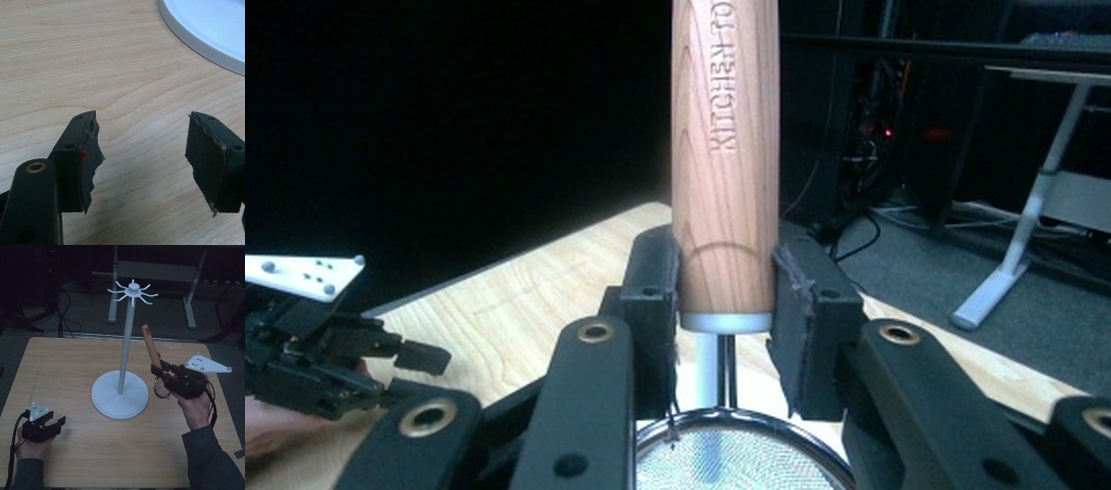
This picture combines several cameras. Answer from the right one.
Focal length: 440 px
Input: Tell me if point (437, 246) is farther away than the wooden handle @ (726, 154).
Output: yes
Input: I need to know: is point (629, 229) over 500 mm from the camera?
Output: yes
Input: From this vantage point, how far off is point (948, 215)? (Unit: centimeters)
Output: Around 172.9 cm.
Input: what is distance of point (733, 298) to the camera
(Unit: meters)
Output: Around 0.096 m.
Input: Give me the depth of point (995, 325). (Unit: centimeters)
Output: I'd say 128.5 cm.
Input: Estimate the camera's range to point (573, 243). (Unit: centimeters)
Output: Close to 63.3 cm.
